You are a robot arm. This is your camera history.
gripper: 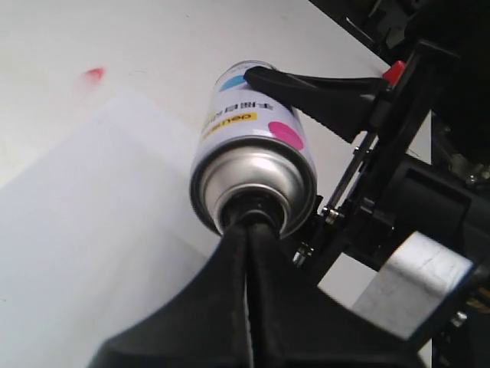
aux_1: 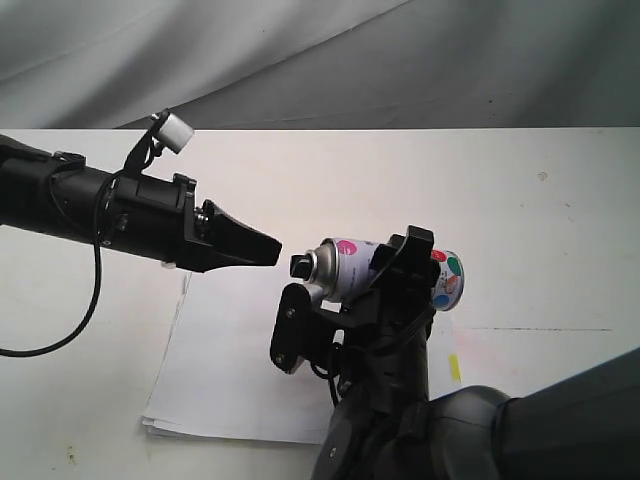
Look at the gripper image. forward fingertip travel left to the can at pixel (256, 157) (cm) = 3.5
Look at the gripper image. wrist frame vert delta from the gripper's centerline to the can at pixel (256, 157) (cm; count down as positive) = -2.5
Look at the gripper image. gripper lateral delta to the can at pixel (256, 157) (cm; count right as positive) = 0.3
